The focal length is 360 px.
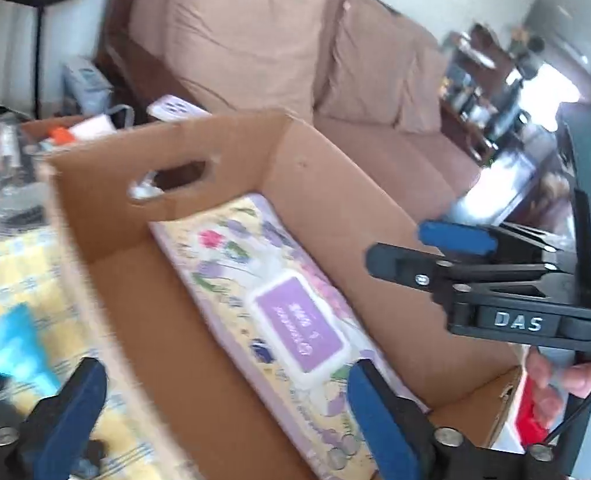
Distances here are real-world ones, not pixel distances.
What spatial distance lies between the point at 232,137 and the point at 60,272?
0.686 feet

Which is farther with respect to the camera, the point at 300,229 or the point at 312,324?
the point at 300,229

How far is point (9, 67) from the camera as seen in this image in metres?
0.626

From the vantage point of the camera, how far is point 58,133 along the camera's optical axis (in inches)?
23.33

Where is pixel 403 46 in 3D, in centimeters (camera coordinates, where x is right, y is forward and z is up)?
(51.7, 139.6, 85.5)

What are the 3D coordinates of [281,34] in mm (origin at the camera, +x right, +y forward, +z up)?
(-14, 892, 576)

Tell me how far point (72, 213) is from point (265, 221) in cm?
20.3

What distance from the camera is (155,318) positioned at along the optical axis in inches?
11.67

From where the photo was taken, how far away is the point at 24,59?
2.119 feet

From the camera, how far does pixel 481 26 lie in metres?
2.372

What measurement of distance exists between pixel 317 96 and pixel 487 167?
1.313 m

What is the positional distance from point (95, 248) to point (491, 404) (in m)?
0.371

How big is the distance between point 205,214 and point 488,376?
0.329m

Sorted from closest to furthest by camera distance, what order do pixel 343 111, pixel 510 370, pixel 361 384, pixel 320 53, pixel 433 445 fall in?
1. pixel 433 445
2. pixel 361 384
3. pixel 510 370
4. pixel 320 53
5. pixel 343 111

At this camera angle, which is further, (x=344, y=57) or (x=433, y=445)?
(x=344, y=57)

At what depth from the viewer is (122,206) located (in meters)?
0.291

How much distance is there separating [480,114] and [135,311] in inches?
102.20

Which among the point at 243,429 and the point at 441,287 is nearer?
the point at 441,287

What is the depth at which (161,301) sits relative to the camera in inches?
12.17

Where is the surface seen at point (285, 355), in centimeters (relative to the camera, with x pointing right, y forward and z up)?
(-0.7, 30.8, -10.2)

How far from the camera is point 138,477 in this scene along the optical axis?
8.19 inches

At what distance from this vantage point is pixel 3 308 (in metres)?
0.235

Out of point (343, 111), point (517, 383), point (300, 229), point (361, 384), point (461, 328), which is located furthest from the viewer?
point (343, 111)
